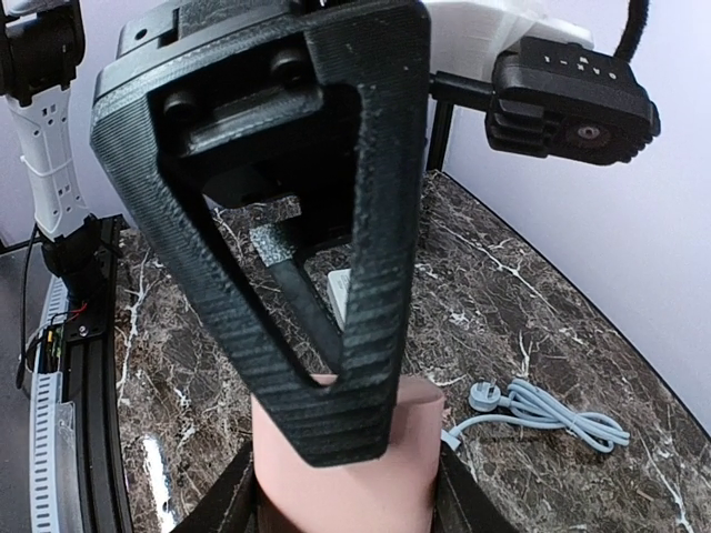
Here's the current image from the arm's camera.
Quick one: depth of the spot at [47, 248], in centimeters? Round it. about 39 cm
What distance separates the spot at [83, 312] from the camera, in centimeters? Round it. about 46 cm
For the spot at [38, 429] and the spot at [443, 259], whose distance to the camera is larger? the spot at [443, 259]
